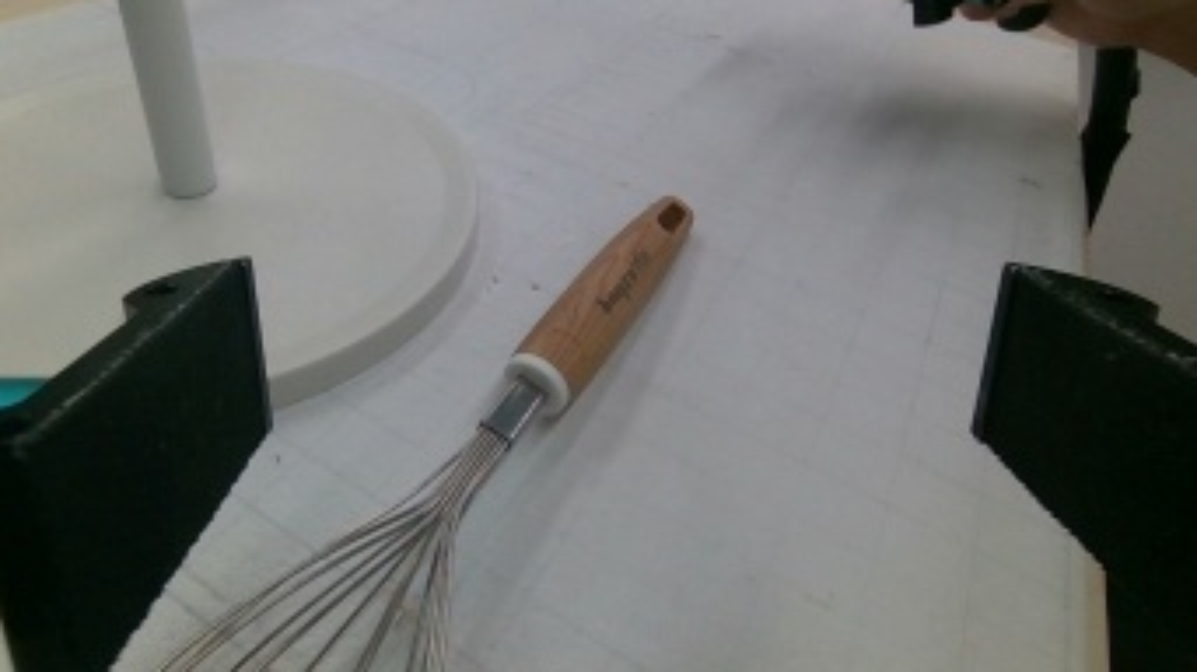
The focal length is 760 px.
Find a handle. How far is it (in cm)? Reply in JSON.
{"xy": [568, 344], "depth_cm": 21.6}
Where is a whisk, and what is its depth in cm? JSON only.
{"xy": [320, 621], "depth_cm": 17.0}
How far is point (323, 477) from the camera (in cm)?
19.9
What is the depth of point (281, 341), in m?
0.221
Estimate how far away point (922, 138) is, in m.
0.403
